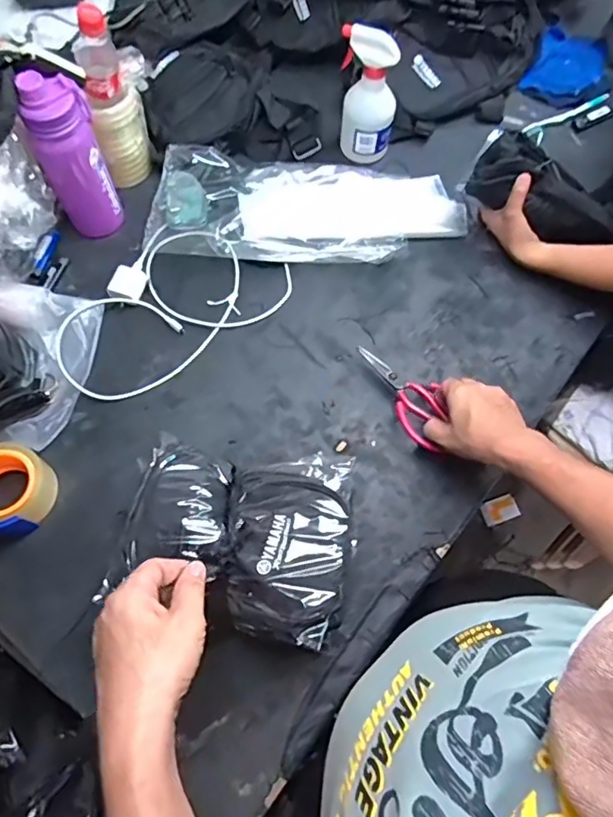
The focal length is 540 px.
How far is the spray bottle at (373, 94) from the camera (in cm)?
79.9
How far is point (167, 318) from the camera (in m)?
0.741
